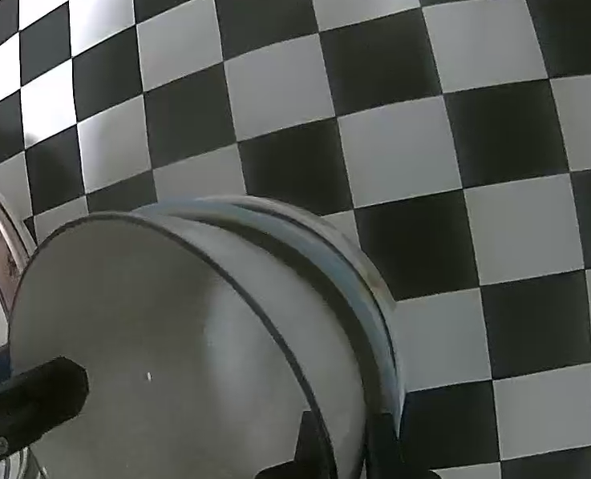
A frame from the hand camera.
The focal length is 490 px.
I'd like to know the distance between the spot at pixel (519,416) and the spot at pixel (514,126). Give it in m. Format: JSON
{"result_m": 0.114}
I'd like to know the distance between the spot at pixel (102,148) and the spot at pixel (474,4). Give it in m. Format: JSON
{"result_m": 0.175}
I'd like to know the distance between the spot at pixel (115,121) and the spot at pixel (560,363). Give it in m. Format: JSON
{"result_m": 0.221}
Can you tell how far the spot at pixel (102,148) is from the camera, in m? Format: JSON
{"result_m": 0.223}
From this vantage point, how far off is the spot at pixel (115,121), in m? Format: JSON
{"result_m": 0.220}
Depth estimate for the spot at pixel (560,363), please. Give it in m. Format: JSON
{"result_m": 0.166}
For this image, determine the depth of the spot at pixel (514,126). Give it in m. Format: JSON
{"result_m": 0.167}
i need the depth for the spot at pixel (519,416)
Give it in m. Format: JSON
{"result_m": 0.172}
